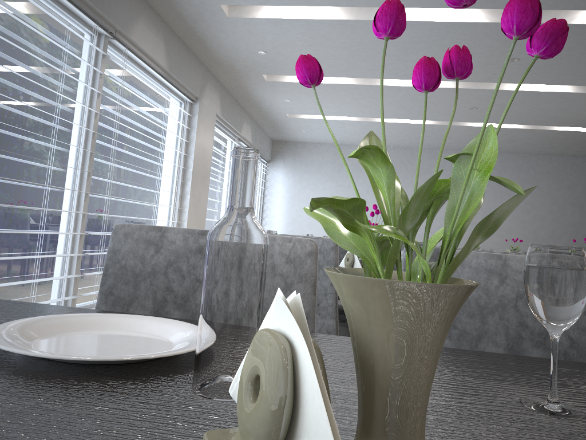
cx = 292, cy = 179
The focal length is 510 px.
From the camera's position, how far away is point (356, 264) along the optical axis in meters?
2.00

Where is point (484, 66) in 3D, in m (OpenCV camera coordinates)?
(1.84, -1.09, 4.85)

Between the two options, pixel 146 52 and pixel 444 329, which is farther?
pixel 146 52

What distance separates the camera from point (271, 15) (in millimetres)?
4147

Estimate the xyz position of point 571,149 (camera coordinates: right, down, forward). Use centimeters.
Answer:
(458, -50, 830)

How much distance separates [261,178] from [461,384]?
9.07 metres

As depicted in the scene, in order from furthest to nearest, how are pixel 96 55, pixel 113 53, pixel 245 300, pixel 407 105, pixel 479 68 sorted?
pixel 407 105
pixel 479 68
pixel 113 53
pixel 96 55
pixel 245 300

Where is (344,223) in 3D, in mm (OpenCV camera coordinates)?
(30, 25, 293)

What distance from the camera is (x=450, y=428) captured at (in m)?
0.37

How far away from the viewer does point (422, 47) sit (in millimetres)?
4506

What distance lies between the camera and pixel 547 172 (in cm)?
889

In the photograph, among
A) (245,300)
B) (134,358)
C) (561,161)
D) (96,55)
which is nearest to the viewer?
(245,300)

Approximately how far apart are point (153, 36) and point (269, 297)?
147 inches

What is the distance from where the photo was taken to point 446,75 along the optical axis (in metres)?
0.33

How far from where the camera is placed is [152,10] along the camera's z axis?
412cm

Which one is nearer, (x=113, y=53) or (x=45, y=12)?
(x=45, y=12)

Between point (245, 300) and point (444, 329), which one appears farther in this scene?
point (245, 300)

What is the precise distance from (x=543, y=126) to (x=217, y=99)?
14.9 ft

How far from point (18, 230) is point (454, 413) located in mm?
3060

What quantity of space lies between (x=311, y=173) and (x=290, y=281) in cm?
861

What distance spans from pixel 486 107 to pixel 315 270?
19.5 feet

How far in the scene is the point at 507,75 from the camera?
5.05 m

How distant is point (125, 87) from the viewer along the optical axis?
3.88 meters
